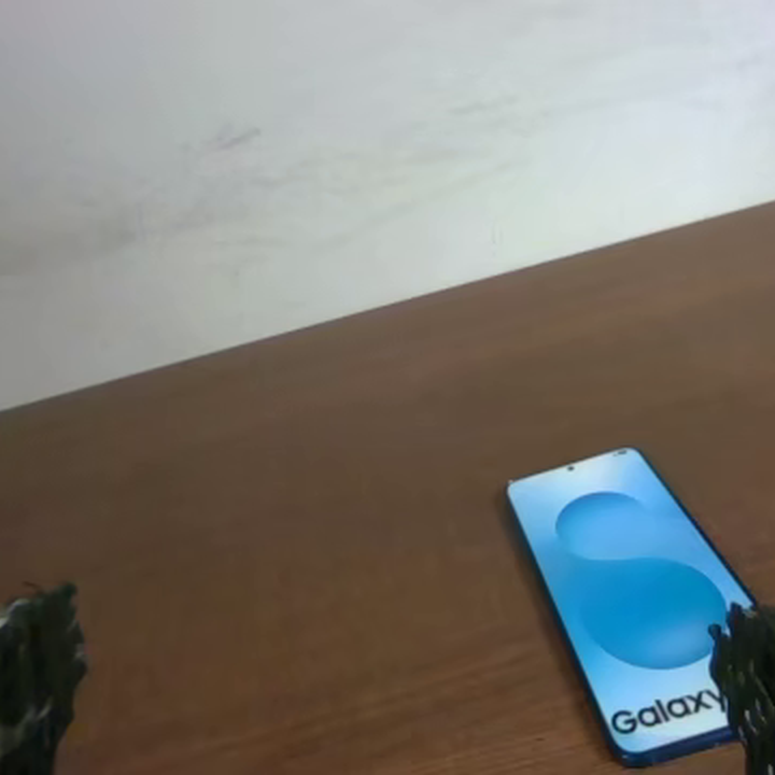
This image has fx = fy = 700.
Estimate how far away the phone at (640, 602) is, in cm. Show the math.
Real size ~ 7.5 cm
Endpoints: (564, 634), (725, 568)
Size in the image = sqrt((725 - 564)**2 + (634 - 568)**2) = 174 px
Distance from the camera = focal length * real size / size in the image = 700 * 7.5 / 174 = 30.2 cm
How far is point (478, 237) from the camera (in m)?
0.62
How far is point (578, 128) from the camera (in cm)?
58.5
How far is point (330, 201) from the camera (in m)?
0.59
